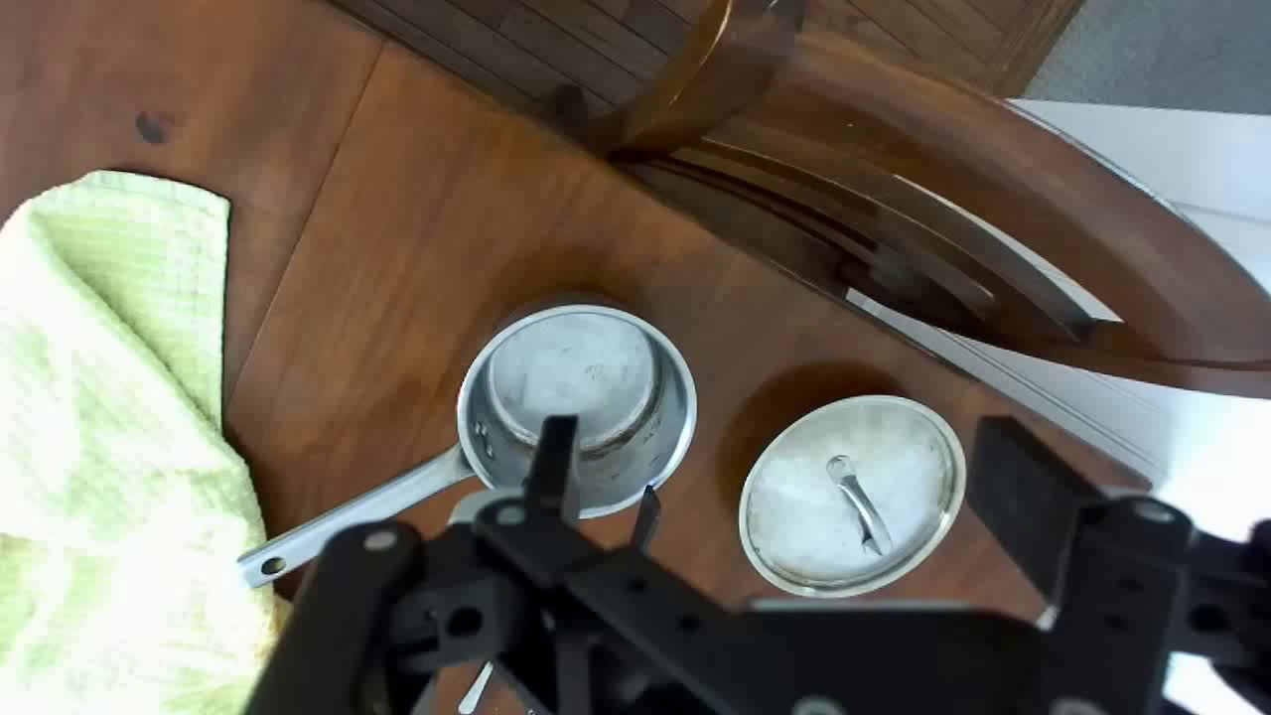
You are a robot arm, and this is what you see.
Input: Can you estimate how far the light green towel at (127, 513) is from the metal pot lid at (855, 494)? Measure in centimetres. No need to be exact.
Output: ~52 cm
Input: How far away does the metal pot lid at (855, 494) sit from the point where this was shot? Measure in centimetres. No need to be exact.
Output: It's 56 cm away.
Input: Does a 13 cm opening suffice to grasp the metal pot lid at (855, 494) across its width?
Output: no
